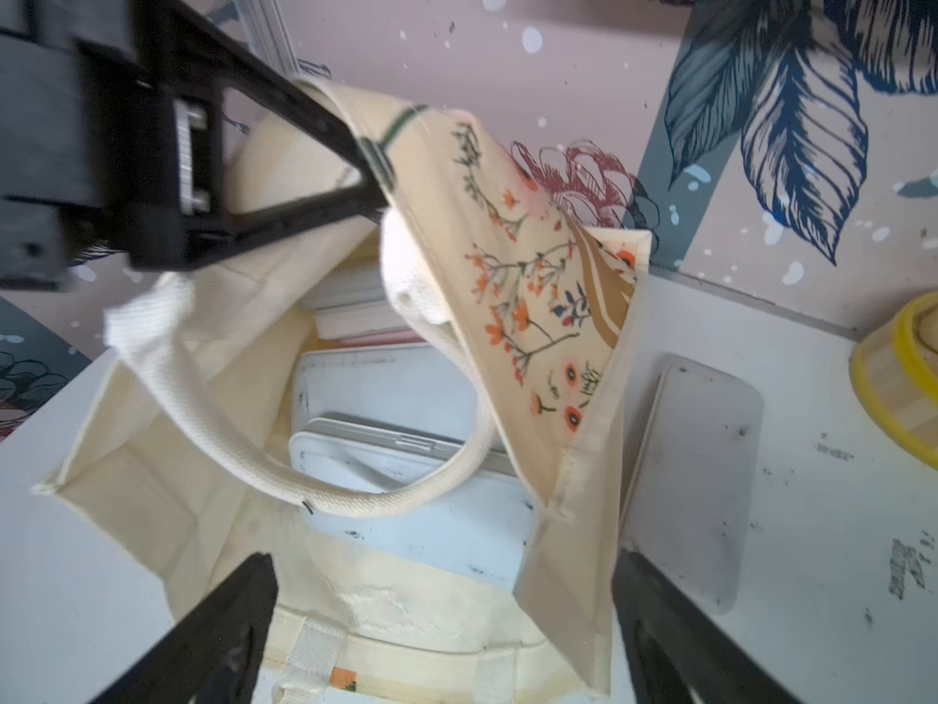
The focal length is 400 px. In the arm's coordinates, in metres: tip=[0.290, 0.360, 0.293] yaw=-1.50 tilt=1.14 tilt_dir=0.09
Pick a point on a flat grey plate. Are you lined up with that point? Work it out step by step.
Flat grey plate: pixel (691, 474)
Going straight down, the gripper lands at: (462, 650)
Offset right in the picture ≈ 0.199 m
Offset up in the picture ≈ 0.114 m
Picture right, in the arm's axes = (cos(yaw), sin(yaw)) = (cos(-1.50), sin(-1.50)) = (0.071, -0.997)
Picture up, in the arm's axes = (-sin(yaw), cos(yaw)) = (0.997, 0.071)
Move = offset right × picture right + offset up × picture up = 0.199 × (0.071, -0.997) + 0.114 × (0.997, 0.071) = (0.128, -0.190) m
Goal = tip + move = (0.290, 0.360) + (0.128, -0.190) = (0.418, 0.170) m
Distance to move = √(0.128² + (-0.190)²) = 0.229 m
Lined up (within 0.02 m)? 0.229 ≥ 0.02, so no
